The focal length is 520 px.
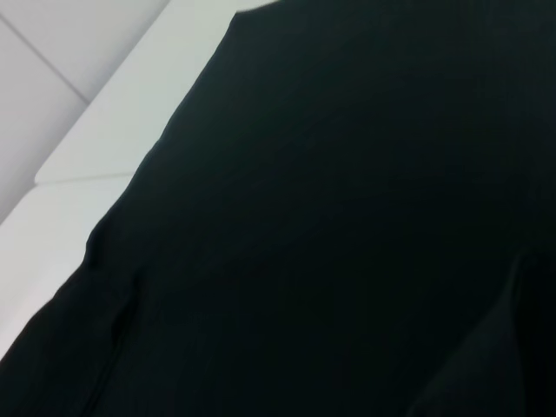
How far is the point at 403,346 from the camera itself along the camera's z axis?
28.0 cm

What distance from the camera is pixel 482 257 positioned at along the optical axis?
28.7 cm

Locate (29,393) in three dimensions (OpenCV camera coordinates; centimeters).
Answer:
(-20.4, 14.8, 42.9)

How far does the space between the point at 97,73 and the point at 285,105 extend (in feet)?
1.704

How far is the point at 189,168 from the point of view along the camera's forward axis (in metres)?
0.531

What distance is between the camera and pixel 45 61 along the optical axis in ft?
2.738

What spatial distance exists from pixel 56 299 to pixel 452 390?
1.245ft

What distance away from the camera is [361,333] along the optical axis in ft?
0.978

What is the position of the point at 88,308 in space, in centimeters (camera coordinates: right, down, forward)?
(-16.8, 8.5, 45.8)

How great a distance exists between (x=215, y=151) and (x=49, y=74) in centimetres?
46.3

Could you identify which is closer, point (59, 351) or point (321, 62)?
point (59, 351)

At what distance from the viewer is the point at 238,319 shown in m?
0.358

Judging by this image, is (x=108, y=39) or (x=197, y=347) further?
(x=108, y=39)

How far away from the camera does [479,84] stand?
38.3 centimetres

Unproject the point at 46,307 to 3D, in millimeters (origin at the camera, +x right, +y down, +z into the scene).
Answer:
(-219, 91, 492)

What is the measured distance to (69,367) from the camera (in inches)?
16.70

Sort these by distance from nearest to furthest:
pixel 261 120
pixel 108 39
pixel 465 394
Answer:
pixel 465 394 < pixel 261 120 < pixel 108 39

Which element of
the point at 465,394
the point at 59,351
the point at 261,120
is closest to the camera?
the point at 465,394

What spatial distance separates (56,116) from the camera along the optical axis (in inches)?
33.52

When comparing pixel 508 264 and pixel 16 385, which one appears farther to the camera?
pixel 16 385

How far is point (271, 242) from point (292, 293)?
0.055 meters

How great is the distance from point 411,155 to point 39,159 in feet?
2.176

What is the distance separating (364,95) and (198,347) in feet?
0.814
